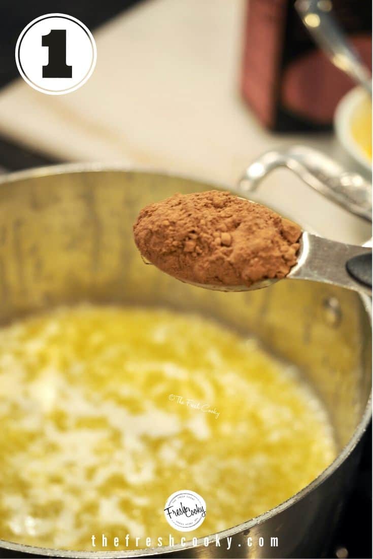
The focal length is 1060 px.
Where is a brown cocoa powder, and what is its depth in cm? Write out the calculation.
Pixel: (215, 239)
Endpoints: (133, 229), (298, 247)
Apparent size = √((298 − 133)² + (247 − 229)²) = 166 px
Actual size ≈ 5.3 cm
Distance = focal length × actual size ÷ apparent size = 1060 × 5.3 ÷ 166 = 33.8 cm
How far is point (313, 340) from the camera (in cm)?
50.0
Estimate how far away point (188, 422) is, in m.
0.480
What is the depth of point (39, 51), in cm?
40.6
